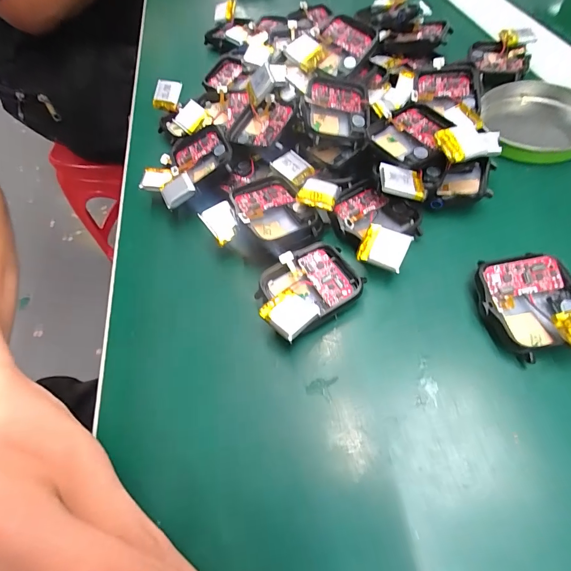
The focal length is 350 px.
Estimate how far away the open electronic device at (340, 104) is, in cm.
20.4
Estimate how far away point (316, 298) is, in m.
0.159
